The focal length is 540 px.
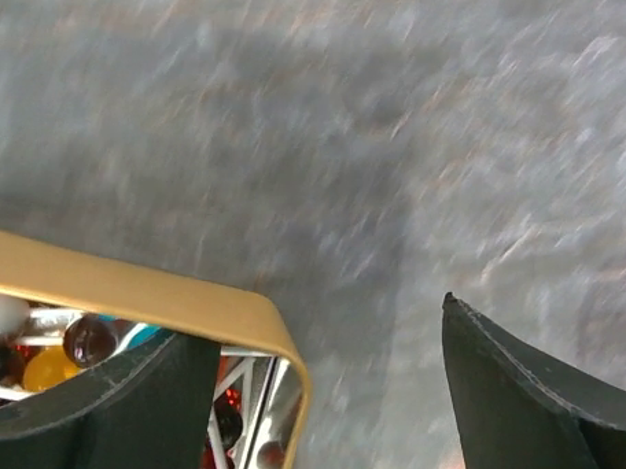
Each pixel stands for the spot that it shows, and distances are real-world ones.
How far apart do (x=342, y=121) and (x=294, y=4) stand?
0.120 ft

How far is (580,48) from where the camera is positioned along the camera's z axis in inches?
6.97

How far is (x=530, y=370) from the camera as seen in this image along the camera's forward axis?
0.090 meters

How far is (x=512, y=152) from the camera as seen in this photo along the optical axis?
0.582 feet

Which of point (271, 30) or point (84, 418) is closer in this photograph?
point (84, 418)

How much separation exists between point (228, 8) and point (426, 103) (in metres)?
0.066

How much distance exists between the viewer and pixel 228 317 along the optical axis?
13.7 cm

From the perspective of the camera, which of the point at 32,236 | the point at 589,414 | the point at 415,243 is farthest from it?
the point at 415,243

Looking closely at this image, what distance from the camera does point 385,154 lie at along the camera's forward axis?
0.556ft

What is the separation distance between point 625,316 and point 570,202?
5.1 cm

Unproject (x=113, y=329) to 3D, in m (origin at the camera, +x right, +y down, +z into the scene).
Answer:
(-0.052, 0.025, 0.142)

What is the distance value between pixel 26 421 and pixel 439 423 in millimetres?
146

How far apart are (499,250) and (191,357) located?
112mm

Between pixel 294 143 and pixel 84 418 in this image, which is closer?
pixel 84 418

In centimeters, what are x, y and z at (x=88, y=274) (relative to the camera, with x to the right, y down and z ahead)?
(-5.7, 1.0, 13.8)

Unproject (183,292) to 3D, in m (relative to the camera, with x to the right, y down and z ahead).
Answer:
(-0.035, 0.016, 0.146)

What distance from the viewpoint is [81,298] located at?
0.393 ft

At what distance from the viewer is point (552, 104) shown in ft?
0.584

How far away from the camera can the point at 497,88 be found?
0.569ft

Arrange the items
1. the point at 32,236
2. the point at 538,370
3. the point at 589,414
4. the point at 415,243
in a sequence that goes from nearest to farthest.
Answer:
the point at 589,414
the point at 538,370
the point at 32,236
the point at 415,243

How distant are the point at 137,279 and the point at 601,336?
0.164 meters

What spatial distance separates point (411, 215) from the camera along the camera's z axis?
0.174m

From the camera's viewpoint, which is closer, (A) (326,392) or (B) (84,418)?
(B) (84,418)
